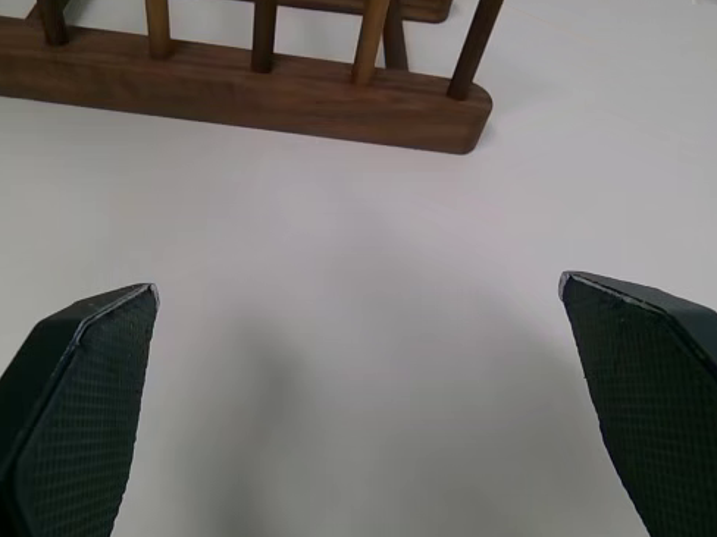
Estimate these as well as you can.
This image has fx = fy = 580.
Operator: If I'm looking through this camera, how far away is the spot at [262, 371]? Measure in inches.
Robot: Roughly 5.6in
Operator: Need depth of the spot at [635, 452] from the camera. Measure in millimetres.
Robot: Roughly 84mm
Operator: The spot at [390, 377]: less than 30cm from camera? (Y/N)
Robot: Y
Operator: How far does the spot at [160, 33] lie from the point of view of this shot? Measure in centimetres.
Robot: Roughly 19.4cm
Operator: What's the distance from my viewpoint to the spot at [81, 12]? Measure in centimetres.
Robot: Roughly 24.9cm
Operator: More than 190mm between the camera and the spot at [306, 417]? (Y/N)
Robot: N
